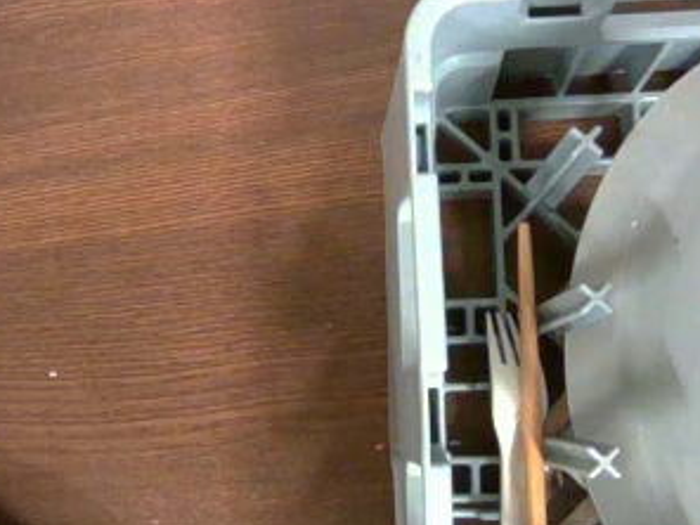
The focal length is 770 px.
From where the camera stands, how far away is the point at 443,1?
27.6 cm

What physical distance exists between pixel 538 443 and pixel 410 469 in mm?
63

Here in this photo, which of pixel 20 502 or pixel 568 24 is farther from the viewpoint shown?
pixel 20 502

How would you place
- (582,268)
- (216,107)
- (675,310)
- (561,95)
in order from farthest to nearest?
1. (216,107)
2. (561,95)
3. (582,268)
4. (675,310)

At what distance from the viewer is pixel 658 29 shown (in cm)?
30.4

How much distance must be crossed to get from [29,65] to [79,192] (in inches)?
2.95

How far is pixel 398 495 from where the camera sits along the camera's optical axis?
0.330m

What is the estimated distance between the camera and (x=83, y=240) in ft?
1.210

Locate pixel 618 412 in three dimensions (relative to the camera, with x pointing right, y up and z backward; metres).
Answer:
(0.104, -0.059, -0.308)

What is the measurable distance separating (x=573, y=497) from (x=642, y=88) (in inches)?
7.03

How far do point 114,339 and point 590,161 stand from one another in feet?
0.730

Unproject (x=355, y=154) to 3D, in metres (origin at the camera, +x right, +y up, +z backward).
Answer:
(0.002, 0.051, -0.374)

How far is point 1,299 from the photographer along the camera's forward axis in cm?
36.4

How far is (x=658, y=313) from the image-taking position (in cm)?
29.5

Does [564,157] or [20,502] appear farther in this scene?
[20,502]

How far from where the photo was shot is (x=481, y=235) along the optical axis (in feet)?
1.169

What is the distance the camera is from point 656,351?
29.4cm

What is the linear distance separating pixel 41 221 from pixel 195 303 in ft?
0.295

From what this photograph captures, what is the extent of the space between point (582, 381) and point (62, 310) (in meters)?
0.239

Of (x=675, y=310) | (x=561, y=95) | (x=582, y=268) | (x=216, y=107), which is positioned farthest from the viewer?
(x=216, y=107)

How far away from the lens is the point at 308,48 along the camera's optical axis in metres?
0.385

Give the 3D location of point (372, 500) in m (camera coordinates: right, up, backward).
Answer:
(0.010, -0.107, -0.343)

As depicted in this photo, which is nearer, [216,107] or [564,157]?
[564,157]
